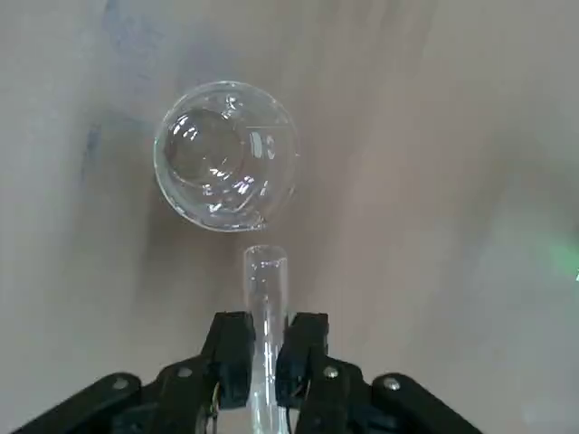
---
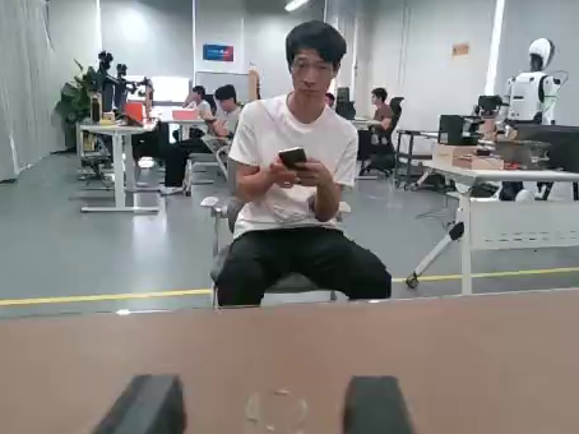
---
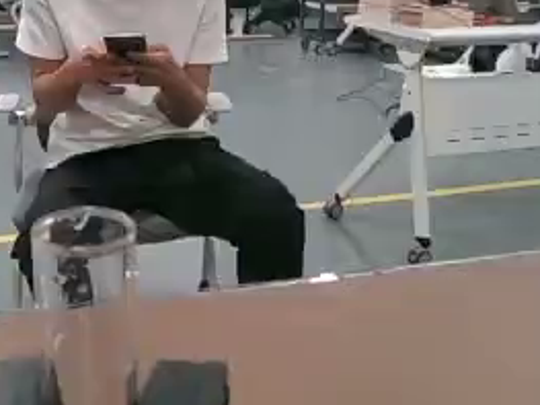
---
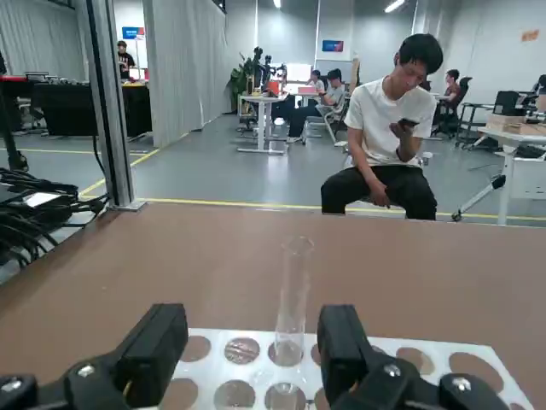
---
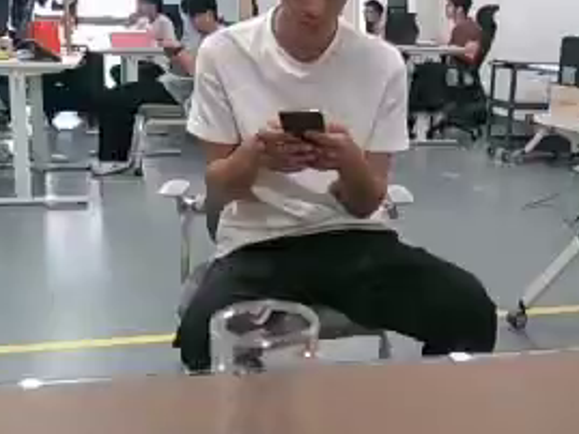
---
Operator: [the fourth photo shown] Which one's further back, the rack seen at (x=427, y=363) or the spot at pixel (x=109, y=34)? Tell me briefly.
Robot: The spot at pixel (x=109, y=34) is more distant.
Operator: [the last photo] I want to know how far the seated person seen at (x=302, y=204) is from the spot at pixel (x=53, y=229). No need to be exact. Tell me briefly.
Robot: About 265 cm.
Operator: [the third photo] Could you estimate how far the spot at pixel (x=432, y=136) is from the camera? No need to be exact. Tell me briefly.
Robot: Estimated at 269 cm.
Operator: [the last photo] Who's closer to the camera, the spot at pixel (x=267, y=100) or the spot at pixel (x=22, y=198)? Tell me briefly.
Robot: The spot at pixel (x=267, y=100) is closer to the camera.
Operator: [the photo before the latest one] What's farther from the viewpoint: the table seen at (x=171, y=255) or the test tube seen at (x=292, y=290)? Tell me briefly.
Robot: It would be the table.
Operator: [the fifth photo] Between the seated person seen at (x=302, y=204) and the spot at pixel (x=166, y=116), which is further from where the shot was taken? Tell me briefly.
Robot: The spot at pixel (x=166, y=116) is farther.
